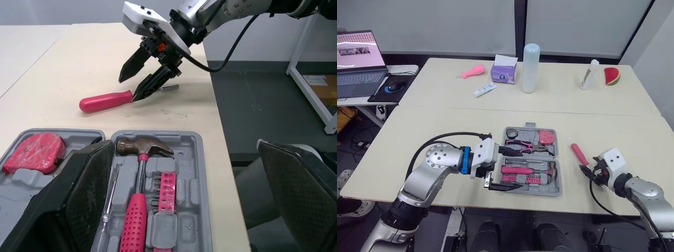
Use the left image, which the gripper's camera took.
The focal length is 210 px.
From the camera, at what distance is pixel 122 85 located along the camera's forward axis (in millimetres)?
391

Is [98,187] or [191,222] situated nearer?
[98,187]

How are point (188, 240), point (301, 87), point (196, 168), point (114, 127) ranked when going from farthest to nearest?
point (301, 87) > point (114, 127) > point (196, 168) > point (188, 240)

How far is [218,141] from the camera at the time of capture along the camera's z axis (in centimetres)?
29.4

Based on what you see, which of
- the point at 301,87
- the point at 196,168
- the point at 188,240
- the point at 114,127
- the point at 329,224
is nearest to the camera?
the point at 329,224

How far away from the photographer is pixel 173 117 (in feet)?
1.079

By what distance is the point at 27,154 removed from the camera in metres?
0.253

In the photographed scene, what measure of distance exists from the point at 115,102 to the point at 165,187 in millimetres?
179

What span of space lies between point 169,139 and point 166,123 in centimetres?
5.2

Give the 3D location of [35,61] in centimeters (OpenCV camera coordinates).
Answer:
(-30.9, -15.0, 46.9)

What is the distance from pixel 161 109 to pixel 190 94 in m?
0.068

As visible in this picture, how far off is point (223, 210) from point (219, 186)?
28 millimetres

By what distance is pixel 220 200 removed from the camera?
231 millimetres

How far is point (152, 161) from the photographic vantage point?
0.247m

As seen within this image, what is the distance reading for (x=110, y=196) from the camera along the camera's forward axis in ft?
0.720

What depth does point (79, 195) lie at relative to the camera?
0.062m

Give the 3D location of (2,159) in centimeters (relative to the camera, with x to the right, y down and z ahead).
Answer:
(-20.4, 4.0, 24.8)

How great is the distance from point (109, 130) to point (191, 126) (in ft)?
0.404

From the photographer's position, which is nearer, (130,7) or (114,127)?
(130,7)

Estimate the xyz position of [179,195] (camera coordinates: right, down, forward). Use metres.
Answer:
(0.009, 0.072, 0.216)

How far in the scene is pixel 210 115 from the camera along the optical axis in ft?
1.090

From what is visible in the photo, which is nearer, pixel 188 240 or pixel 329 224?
pixel 329 224

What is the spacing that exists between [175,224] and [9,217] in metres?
0.169
